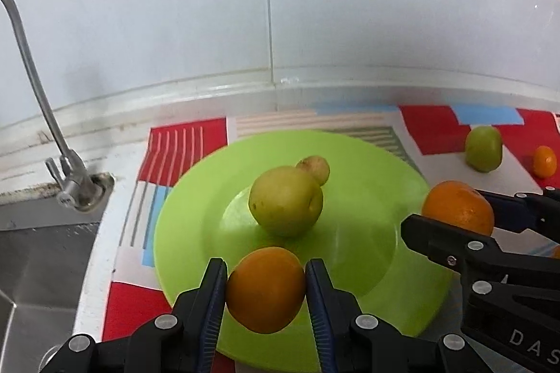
Does the green apple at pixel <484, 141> appear to the left or to the right of the orange fruit at pixel <267, 284> in the frame?

Right.

Compared with the orange fruit at pixel <267, 284>, is the lime-green plate at pixel <371, 191> further right or left in the photo?

Right.

To end up at the lime-green plate at pixel <371, 191>, does the orange fruit at pixel <267, 284> have to move farther from the camera or closer to it?

Farther.

